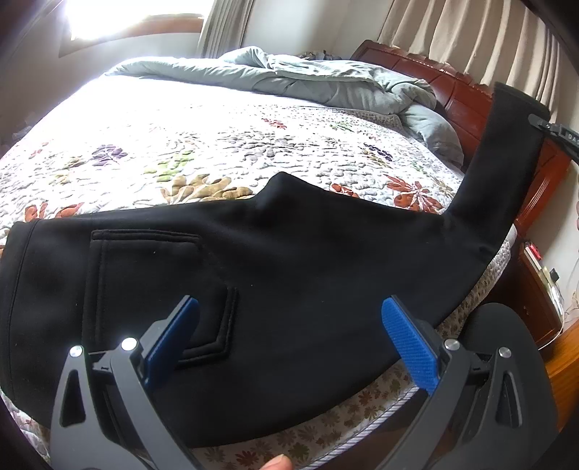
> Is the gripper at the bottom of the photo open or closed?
Open
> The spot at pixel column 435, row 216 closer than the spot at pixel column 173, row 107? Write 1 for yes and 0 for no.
1
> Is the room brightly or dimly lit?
Brightly lit
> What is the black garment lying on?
The black garment is lying on a bed with a floral quilted cover.
